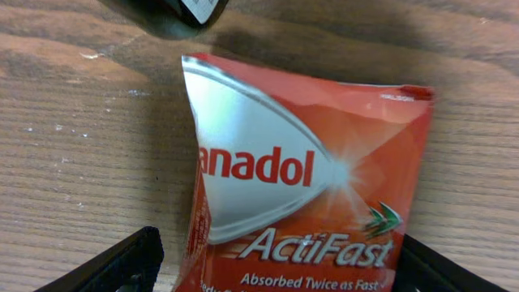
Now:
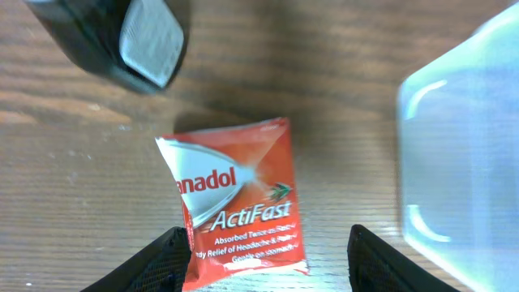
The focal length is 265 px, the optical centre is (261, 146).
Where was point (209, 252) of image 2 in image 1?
out of view
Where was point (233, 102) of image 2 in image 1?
[318, 59]
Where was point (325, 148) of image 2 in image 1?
[465, 146]
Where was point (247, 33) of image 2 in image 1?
out of view
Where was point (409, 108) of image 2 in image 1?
out of view
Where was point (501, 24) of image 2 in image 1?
out of view
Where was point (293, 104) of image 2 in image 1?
[421, 68]
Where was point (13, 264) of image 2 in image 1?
out of view
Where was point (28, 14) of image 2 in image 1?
out of view
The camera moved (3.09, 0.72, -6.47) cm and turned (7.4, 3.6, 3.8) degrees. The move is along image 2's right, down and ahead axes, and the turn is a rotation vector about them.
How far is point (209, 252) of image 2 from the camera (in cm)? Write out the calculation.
In image 1: out of view, so can't triangulate
Estimated depth ≈ 12.5 cm
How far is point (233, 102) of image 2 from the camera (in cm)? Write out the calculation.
In image 1: (318, 59)
Lens distortion: small
Corrected for the turn = (318, 59) rotated by (-7.4, -3.6, -3.8) degrees = (295, 93)
Shift in x = 295 - 233 = 62 px
Pixels from centre = 295 - 261 = 34 px
Depth = (focal length × move right - pixels from centre × move ahead) / shift = (265 × 3.09 - 34 × (-6.47)) / 62 = (818.85 - (-219.98)) / 62 = 1038.83 / 62 = 16.8 cm
